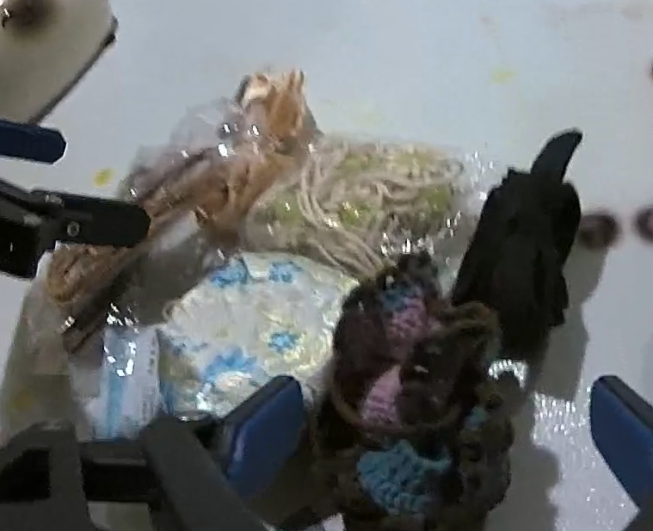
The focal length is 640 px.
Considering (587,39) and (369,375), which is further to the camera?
(587,39)

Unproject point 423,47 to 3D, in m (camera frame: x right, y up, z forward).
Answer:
(0.055, 0.130, 0.364)

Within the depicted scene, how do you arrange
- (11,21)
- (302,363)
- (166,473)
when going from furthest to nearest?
(11,21) > (302,363) > (166,473)

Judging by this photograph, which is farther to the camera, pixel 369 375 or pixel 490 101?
pixel 490 101

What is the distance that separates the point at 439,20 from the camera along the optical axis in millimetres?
376

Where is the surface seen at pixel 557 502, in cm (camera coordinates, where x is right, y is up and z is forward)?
(7.8, -8.4, 20.3)

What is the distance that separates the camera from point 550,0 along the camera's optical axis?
0.353 m

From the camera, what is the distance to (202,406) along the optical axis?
21.3 cm

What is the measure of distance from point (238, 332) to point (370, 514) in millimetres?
80

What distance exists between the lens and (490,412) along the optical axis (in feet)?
0.608

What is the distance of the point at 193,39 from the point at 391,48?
17.5cm

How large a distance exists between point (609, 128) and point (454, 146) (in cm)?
7.8

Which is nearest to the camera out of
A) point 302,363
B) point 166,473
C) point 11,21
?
point 166,473

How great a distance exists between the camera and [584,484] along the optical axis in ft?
0.665

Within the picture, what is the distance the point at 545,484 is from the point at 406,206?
0.404ft

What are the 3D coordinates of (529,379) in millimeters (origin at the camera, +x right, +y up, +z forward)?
(76, -44, 232)

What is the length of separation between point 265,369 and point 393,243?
7.6 cm

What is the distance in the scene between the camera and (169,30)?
0.488 m

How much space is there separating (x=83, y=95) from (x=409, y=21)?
268mm

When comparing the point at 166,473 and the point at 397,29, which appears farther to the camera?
the point at 397,29

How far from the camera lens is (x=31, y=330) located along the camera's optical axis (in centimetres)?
34.6

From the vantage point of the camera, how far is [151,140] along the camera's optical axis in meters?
0.408

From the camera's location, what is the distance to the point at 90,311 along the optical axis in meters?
0.315
